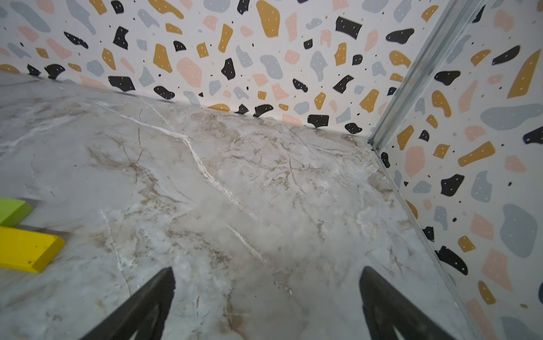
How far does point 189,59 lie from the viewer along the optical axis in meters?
0.414

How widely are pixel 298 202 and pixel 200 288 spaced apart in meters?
0.169

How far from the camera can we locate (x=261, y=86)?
1.443 feet

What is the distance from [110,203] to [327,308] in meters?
0.290

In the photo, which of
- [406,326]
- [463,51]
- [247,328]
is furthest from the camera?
[463,51]

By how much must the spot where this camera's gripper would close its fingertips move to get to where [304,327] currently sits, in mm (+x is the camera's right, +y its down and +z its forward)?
(37, 100, 98)

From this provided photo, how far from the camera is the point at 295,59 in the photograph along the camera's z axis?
0.399m

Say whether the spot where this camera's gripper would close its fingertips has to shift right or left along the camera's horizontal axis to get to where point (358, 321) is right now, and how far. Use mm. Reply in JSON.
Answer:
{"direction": "right", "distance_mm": 97}

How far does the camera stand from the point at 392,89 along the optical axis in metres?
0.422

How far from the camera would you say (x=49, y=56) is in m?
0.423

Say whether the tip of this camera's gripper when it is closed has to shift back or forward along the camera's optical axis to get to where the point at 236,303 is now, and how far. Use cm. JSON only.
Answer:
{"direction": "forward", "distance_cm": 10.2}

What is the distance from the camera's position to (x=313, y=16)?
355mm

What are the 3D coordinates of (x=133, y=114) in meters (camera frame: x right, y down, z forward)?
(-0.271, -0.102, 0.384)

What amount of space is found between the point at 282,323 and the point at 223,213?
5.38 inches

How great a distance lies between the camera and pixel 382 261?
25.6 cm

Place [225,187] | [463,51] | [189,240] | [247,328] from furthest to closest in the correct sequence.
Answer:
[463,51], [225,187], [189,240], [247,328]

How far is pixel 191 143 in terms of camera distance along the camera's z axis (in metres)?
0.353

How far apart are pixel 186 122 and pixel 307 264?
13.12 inches

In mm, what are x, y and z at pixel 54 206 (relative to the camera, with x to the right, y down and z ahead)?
(-261, 43, 232)

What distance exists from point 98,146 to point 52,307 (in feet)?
0.722

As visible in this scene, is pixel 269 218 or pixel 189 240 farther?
pixel 269 218

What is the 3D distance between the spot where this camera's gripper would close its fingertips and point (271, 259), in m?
0.149

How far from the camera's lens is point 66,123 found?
335 mm

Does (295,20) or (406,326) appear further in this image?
(295,20)

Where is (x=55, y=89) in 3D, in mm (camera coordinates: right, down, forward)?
(-445, -154, 399)

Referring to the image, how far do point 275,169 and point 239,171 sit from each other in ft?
0.218

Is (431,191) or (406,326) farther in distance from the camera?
(431,191)
